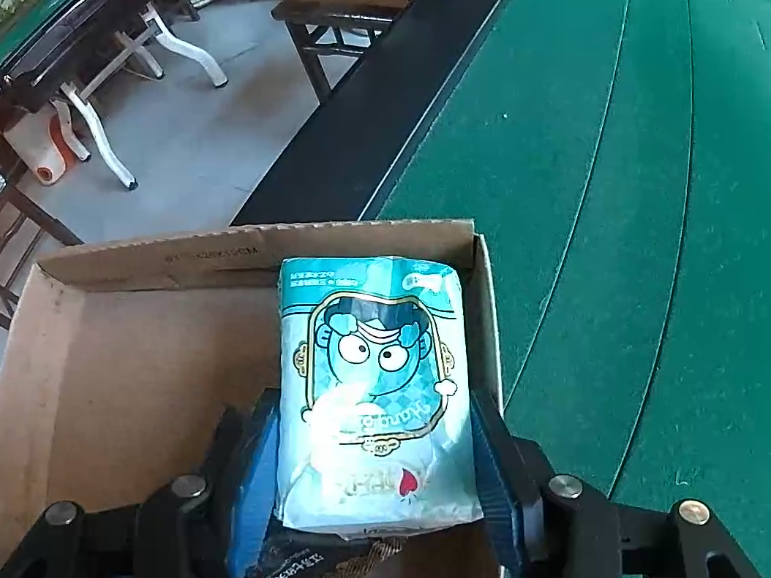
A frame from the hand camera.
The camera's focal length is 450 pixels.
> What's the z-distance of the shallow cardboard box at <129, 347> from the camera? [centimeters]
~18.6cm
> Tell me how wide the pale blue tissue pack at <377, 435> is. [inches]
~1.9in
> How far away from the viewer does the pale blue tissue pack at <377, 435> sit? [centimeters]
~10.3cm
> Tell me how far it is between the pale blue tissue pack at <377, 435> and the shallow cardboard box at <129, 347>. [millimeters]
~140mm
